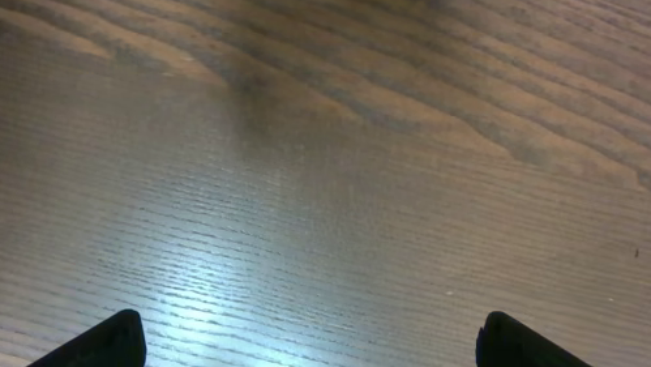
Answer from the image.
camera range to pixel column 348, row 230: 9.3 inches
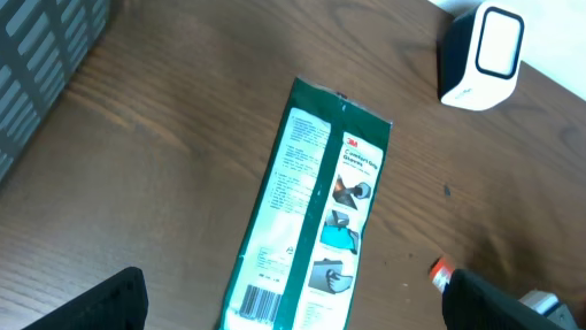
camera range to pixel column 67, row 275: 12.8 inches
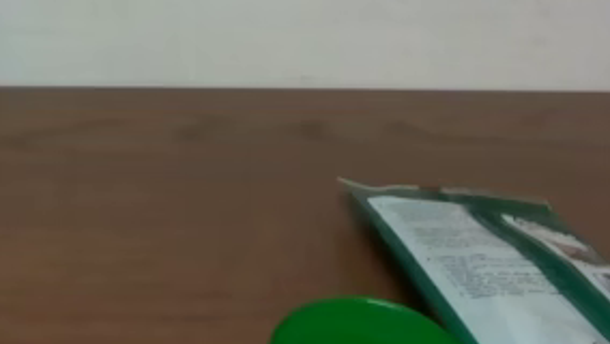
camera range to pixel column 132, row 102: 22.6 inches
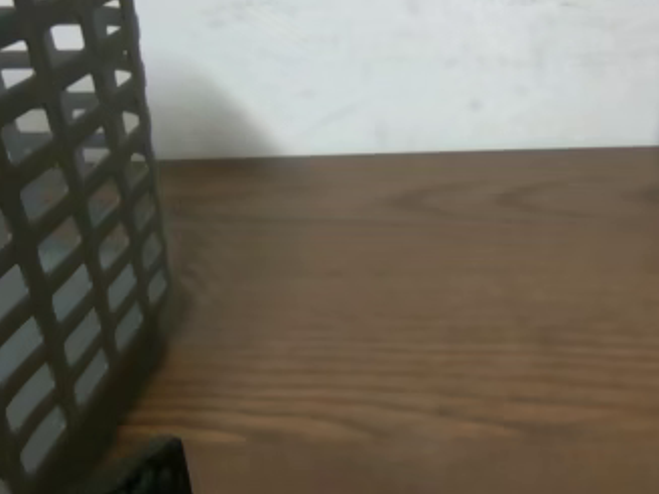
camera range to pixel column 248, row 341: 16.0 inches
